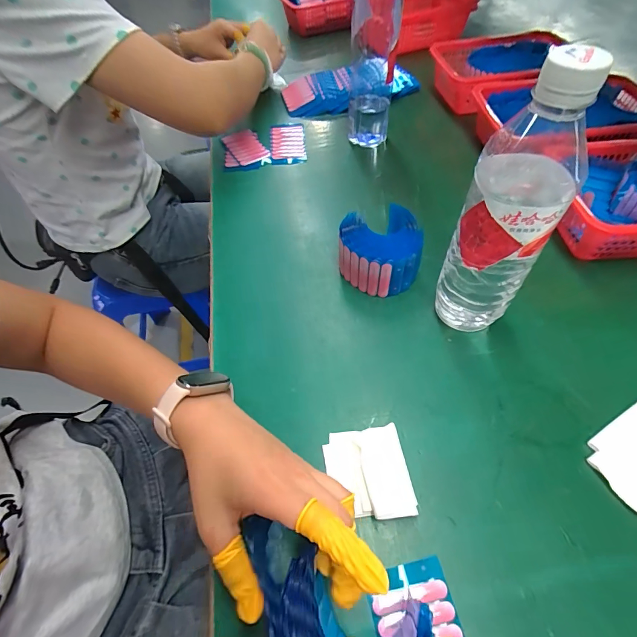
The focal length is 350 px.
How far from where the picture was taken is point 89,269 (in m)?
0.718

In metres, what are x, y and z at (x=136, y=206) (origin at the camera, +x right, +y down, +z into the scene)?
(-0.345, -0.213, 0.668)

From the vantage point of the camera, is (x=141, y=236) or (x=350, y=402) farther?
(x=141, y=236)

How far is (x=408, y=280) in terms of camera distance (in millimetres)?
381

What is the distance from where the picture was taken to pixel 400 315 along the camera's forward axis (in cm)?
37.6

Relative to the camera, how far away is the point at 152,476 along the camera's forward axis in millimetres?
400

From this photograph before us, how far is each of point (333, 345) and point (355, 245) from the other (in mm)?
104

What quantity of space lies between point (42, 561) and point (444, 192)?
78.6 centimetres

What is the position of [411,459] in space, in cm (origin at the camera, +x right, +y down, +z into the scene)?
(7.7, 11.7, 29.1)

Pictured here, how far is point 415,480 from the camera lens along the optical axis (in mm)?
282

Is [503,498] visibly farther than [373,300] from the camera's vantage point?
No

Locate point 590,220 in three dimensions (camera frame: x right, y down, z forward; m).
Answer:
(0.274, -0.099, 0.354)

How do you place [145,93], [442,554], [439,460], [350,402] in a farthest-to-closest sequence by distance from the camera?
[145,93], [350,402], [439,460], [442,554]

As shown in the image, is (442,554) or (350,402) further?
(350,402)

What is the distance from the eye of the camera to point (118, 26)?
40.5cm

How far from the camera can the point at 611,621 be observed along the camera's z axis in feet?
0.746

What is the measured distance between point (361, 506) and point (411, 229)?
0.829 feet

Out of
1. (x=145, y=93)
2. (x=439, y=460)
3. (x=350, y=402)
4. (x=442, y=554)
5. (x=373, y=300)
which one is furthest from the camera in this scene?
(x=145, y=93)

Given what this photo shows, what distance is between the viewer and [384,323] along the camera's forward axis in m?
0.373

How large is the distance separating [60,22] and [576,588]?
2.305ft

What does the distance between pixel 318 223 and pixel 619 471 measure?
39.3cm

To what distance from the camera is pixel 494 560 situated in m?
0.250

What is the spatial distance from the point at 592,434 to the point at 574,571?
0.340 feet
